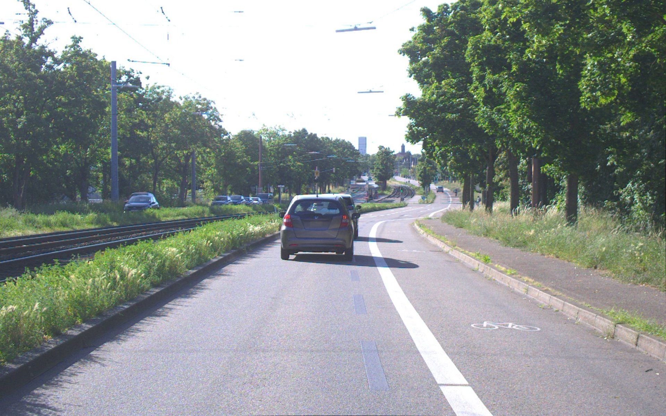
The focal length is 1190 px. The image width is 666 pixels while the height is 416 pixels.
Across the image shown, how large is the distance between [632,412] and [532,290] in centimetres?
1080

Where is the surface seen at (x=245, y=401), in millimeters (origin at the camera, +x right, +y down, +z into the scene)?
(-616, 1424, 8592)

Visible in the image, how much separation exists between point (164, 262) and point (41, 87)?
42812 mm

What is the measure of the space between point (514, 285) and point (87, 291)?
10.3 metres

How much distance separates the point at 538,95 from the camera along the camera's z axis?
2966 centimetres

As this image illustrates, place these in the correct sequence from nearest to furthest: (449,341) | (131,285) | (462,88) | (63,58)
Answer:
(449,341) → (131,285) → (462,88) → (63,58)

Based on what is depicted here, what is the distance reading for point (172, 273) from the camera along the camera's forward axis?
58.5ft

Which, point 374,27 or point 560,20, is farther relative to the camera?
point 374,27

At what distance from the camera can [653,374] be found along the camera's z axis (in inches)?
413

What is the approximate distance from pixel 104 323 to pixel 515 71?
65.9 feet

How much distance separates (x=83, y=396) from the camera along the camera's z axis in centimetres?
874

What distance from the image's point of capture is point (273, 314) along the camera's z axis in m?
14.8

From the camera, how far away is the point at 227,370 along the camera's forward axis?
33.4ft

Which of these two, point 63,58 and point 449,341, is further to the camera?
point 63,58

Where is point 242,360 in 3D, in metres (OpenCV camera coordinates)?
(-0.78, 1.39, 10.59)

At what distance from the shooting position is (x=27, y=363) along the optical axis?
369 inches

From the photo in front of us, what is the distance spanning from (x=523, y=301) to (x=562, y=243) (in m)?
10.8

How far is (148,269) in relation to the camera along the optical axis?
52.0 feet

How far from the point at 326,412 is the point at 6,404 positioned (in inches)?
89.9

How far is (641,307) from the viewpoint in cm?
1515

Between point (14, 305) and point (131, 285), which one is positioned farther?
point (131, 285)

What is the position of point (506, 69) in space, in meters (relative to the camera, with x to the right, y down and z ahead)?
(4.59, -3.50, 31.08)

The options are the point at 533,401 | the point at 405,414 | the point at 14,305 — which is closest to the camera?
the point at 405,414
